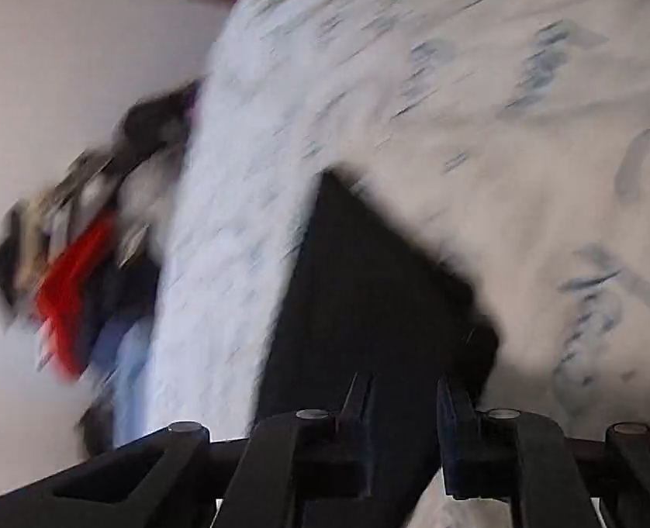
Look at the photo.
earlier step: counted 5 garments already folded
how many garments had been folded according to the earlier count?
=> 5 garments
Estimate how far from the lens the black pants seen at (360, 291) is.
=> About 0.185 metres.
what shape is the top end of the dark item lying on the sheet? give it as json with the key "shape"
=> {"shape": "pointed"}
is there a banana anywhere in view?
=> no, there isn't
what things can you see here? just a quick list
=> dark folded cloth, patterned sheet, pile of clothes, wall, black gripper
